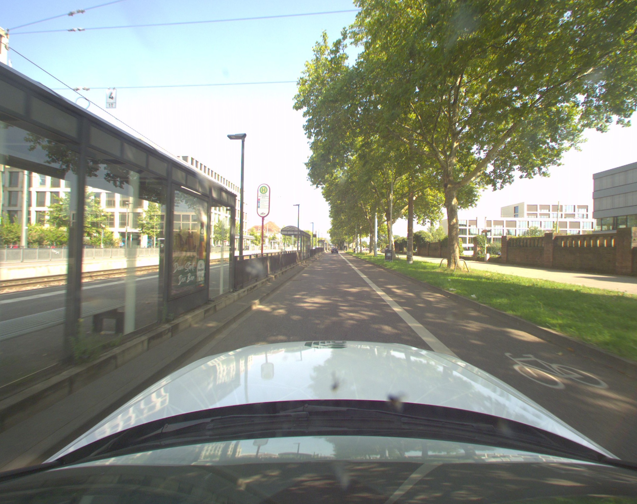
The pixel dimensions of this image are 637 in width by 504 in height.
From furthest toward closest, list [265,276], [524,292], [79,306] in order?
[265,276] → [524,292] → [79,306]

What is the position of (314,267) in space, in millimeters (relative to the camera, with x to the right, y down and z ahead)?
(-352, 1174, 20342)

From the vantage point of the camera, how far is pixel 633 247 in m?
13.1

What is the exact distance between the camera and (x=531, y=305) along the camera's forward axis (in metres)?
5.85

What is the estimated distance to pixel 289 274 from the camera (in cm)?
1366

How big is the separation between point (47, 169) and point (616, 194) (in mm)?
70057

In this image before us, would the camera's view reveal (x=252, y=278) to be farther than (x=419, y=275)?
No

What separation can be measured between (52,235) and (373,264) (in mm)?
40675

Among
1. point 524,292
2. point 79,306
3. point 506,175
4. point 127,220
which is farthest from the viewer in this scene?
point 127,220

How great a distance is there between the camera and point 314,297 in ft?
26.0

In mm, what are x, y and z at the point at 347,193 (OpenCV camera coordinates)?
(3481, -7092, 30984)

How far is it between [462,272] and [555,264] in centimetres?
984

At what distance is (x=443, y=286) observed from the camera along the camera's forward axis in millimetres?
8785

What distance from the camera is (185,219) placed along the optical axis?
14.8 feet

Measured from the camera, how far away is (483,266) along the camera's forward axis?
66.8 ft

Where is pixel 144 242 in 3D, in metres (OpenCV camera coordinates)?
(-32.98, -1.78, 48.90)

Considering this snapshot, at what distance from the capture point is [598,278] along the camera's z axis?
1233cm

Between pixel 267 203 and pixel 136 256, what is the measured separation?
19.2 meters

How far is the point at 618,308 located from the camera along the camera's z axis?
6.02m

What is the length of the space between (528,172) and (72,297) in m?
23.9

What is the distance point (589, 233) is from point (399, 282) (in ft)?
46.5

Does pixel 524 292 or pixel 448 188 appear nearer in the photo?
pixel 524 292

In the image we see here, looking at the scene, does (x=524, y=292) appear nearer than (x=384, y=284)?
Yes
